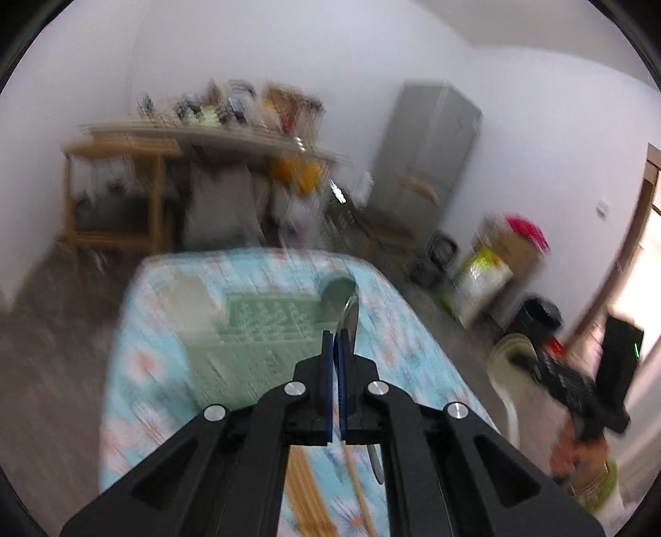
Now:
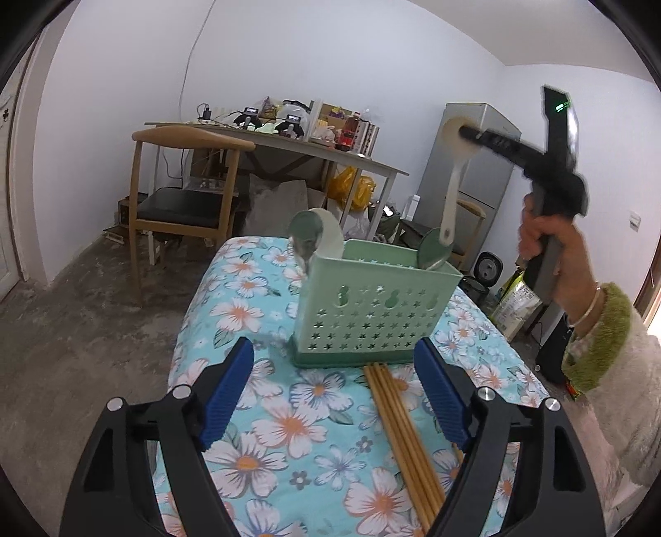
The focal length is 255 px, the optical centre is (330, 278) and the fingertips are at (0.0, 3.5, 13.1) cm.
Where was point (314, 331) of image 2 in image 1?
[201, 386]
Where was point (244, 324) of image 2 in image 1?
[149, 375]
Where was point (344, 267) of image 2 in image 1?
[205, 349]
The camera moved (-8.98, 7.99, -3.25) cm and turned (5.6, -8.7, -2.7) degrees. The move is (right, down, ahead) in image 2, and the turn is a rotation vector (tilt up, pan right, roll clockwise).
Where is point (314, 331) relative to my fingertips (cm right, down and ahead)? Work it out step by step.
In image 1: (201, 386)
Lens distortion: too large to triangulate
Estimated depth ~ 26.4 cm
Right of the camera = (x - centre x) * depth / focal length = (314 - 330) * 26.4 / 255 = -1.7 cm
Down from the camera = (y - centre y) * depth / focal length = (331 - 278) * 26.4 / 255 = 5.5 cm
Offset = (right, down, depth) - fingertips = (-1.7, 5.5, 26.4) - (0.0, 3.5, 13.1) = (-1.7, 2.0, 13.3) cm
Would the fingertips close on that exact spot? no
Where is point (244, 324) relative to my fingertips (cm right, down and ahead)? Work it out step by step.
In image 1: (149, 375)
Lens distortion: too large to triangulate
Estimated depth ~ 29.4 cm
Right of the camera ~ -10.5 cm
Down from the camera ~ 5.7 cm
Offset = (right, down, depth) - fingertips = (-10.5, 5.7, 29.4) - (0.0, 3.5, 13.1) = (-10.5, 2.2, 16.3) cm
Would the fingertips close on that exact spot? no
